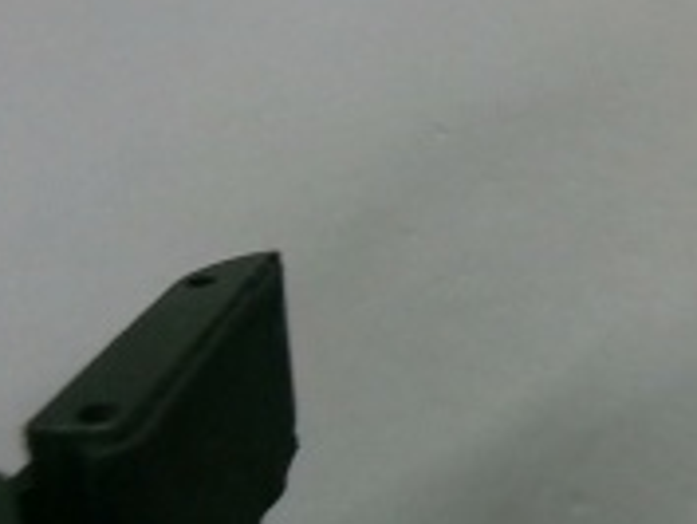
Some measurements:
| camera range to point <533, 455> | 13.3 centimetres. |
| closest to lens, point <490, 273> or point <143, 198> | Point <490, 273>. |
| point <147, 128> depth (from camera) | 18.1 centimetres. |
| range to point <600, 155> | 15.3 centimetres. |
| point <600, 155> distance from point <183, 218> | 7.9 centimetres. |
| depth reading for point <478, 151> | 16.0 centimetres. |
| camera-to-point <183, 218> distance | 16.9 centimetres. |
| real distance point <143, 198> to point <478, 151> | 6.4 centimetres. |
